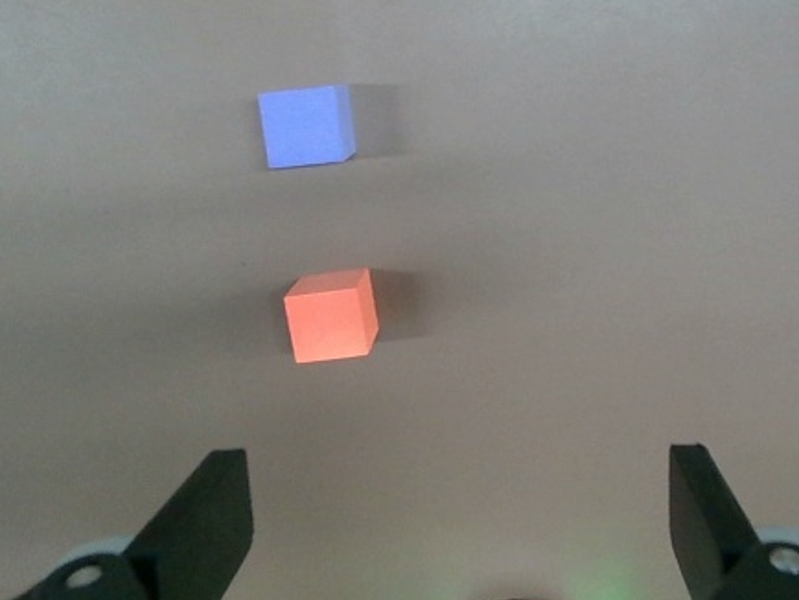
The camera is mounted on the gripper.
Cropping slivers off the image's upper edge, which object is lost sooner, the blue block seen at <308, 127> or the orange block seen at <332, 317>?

the blue block

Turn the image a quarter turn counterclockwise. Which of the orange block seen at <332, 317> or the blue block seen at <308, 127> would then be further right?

the orange block

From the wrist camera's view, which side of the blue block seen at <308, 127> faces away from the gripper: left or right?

left

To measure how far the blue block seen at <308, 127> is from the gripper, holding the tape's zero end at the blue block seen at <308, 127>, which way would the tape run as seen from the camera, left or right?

right

